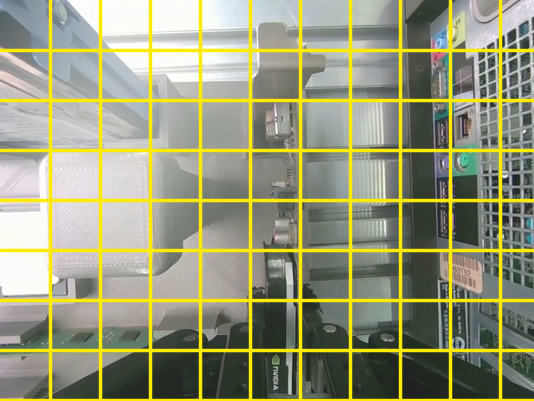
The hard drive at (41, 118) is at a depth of 5.0 in.
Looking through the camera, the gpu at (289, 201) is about 5.7 in away.
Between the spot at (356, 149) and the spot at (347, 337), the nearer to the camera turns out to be the spot at (347, 337).
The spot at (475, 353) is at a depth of 8.0 in.
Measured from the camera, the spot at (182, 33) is 8.4 in away.
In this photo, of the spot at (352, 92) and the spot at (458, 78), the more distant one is the spot at (352, 92).
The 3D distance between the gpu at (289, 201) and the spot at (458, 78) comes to 4.7 in.
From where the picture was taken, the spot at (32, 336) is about 7.7 in away.
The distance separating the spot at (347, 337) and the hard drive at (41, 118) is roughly 5.5 in.
